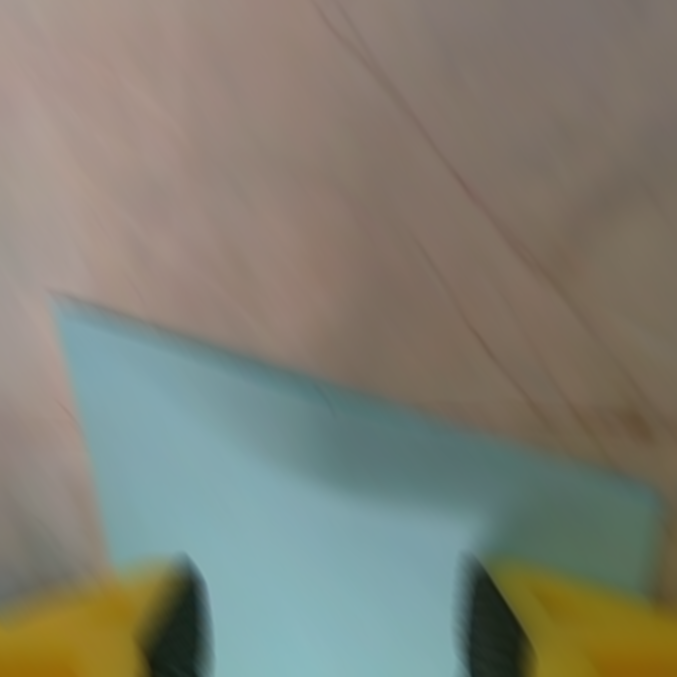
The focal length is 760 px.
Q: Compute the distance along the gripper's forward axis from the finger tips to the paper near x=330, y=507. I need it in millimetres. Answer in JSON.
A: {"result_mm": 14}
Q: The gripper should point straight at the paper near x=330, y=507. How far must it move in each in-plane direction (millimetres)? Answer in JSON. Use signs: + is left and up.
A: {"left_mm": 0, "up_mm": 3}
